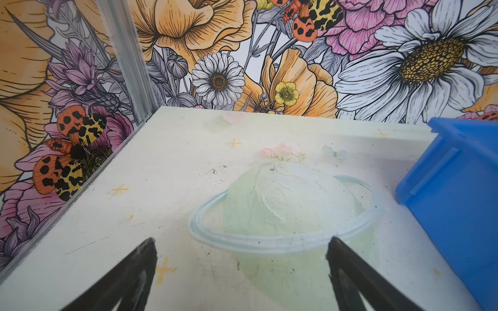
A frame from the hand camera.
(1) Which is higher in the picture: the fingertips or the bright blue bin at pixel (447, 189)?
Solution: The bright blue bin at pixel (447, 189).
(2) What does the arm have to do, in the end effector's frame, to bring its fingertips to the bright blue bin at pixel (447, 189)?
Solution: 23.1 centimeters right, 3.7 centimeters down, 9.3 centimeters forward.
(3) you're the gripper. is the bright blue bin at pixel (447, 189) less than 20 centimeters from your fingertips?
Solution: No.
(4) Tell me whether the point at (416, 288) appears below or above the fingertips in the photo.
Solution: Below.
